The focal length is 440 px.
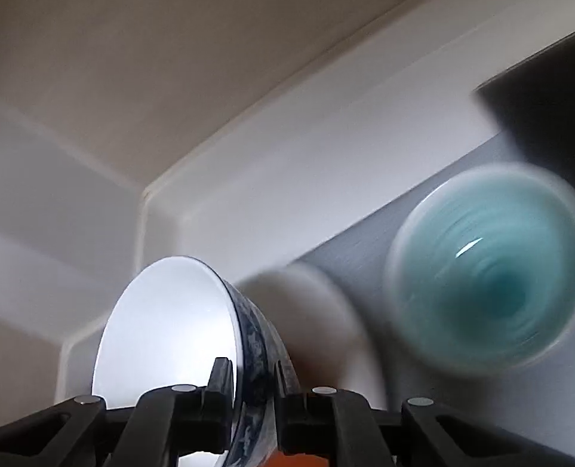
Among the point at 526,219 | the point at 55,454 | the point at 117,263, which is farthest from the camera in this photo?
the point at 117,263

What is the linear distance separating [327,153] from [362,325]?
17.7 cm

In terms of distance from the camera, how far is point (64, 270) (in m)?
0.38

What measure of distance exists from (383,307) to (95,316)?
0.30 m

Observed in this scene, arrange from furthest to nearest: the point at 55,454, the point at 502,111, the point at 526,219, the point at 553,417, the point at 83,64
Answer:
the point at 83,64 → the point at 502,111 → the point at 526,219 → the point at 553,417 → the point at 55,454

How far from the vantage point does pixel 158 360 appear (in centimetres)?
19.3

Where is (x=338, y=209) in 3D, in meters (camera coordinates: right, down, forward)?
(0.043, -0.020, 0.373)

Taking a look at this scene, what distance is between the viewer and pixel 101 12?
1.080ft

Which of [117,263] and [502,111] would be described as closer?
[502,111]

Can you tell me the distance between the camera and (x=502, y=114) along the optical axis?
12.11 inches

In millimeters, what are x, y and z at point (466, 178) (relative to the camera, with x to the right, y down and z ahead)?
(104, -33, 246)

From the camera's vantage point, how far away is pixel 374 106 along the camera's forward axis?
40.0 centimetres

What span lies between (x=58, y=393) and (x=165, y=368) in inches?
13.57

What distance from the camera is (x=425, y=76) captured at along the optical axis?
14.81 inches

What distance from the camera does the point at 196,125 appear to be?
441 millimetres

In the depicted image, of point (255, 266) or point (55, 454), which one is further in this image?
point (255, 266)

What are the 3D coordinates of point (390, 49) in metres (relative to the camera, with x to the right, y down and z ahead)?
(0.094, -0.167, 0.378)

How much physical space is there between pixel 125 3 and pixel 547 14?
36.3 cm

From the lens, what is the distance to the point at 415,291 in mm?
251

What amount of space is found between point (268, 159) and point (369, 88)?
0.418 ft

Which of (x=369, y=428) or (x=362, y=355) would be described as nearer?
(x=369, y=428)

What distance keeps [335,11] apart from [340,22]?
0.01 metres

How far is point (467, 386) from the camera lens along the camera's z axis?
0.23 meters
